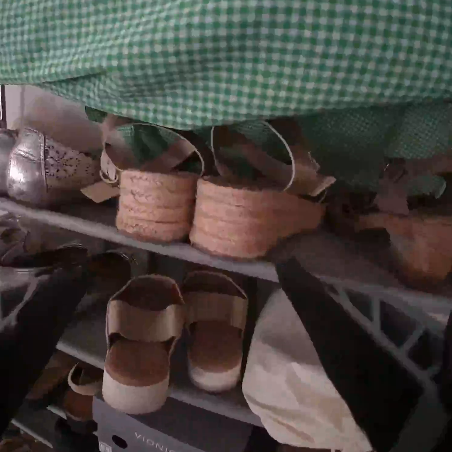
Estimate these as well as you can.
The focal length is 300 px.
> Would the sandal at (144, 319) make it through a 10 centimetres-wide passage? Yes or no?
yes
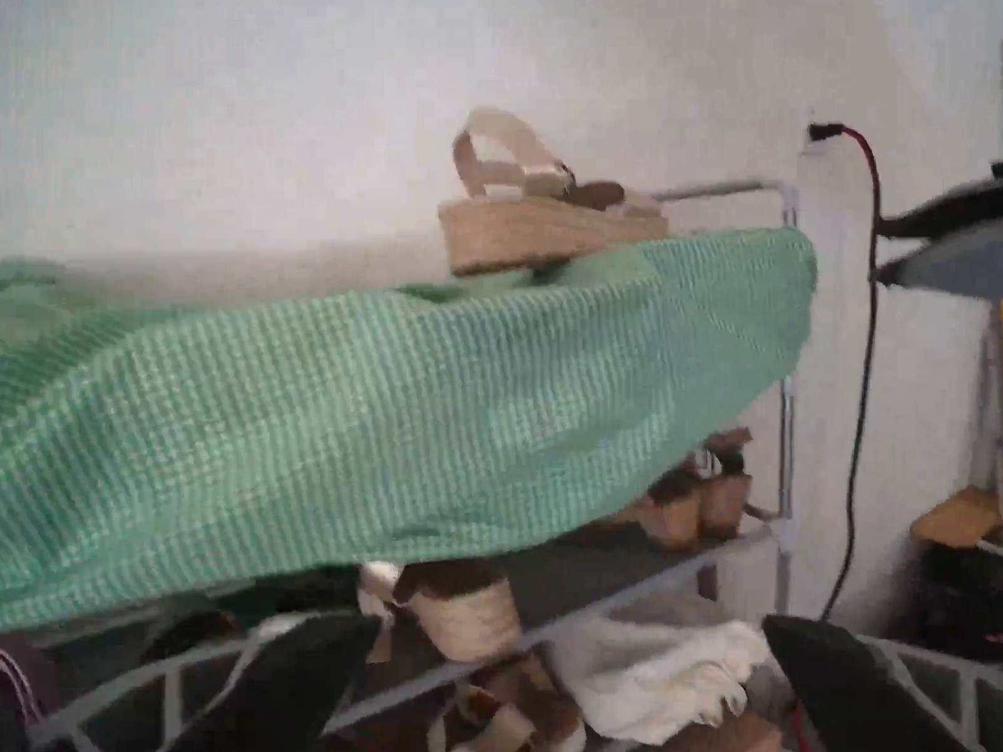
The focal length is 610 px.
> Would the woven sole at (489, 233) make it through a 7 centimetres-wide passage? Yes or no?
yes
